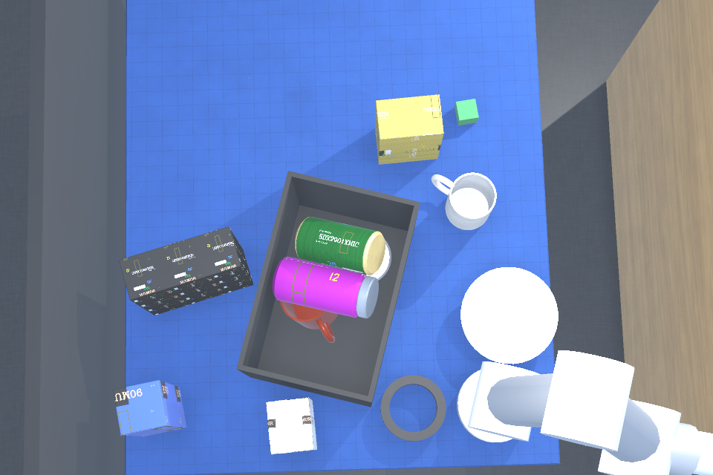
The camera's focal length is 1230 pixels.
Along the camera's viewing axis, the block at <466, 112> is 2.0 meters out.
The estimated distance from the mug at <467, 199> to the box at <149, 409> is 0.6 meters.
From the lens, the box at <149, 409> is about 1.8 meters away.
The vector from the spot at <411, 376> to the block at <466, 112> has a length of 0.4 meters.
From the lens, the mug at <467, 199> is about 2.0 meters away.
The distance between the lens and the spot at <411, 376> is 2.0 meters.
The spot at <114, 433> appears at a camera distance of 2.1 meters.
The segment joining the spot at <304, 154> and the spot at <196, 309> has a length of 0.3 meters.
